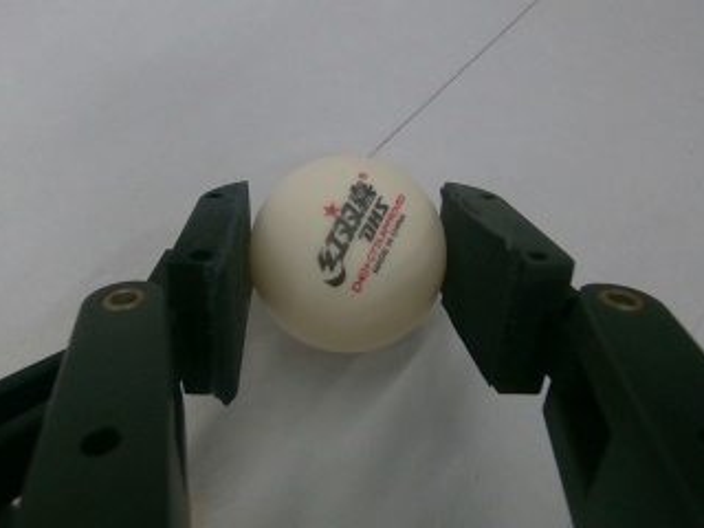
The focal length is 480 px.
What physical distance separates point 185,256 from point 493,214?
5.8 centimetres

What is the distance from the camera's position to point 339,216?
9.2cm

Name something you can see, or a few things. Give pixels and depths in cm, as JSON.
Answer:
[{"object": "white ping-pong ball", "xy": [348, 256], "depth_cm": 9.1}]

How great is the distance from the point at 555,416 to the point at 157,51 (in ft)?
0.43

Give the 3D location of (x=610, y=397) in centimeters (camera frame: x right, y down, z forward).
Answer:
(3.4, 1.8, 6.6)

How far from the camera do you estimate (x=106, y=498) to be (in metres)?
0.04

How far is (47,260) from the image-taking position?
10.7 centimetres

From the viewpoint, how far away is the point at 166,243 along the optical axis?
0.371ft

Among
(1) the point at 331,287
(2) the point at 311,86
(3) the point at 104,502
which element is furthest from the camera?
(2) the point at 311,86

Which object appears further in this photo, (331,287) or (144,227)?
(144,227)

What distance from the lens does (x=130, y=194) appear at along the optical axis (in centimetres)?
11.6

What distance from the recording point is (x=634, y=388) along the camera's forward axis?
0.204ft

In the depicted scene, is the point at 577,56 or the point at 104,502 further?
the point at 577,56

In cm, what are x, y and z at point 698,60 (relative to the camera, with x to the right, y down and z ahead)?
(10.8, -6.4, 15.8)

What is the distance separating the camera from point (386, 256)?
0.09 metres

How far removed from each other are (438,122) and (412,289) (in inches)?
2.46

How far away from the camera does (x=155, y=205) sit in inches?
4.56

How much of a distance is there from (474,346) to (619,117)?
0.315 feet
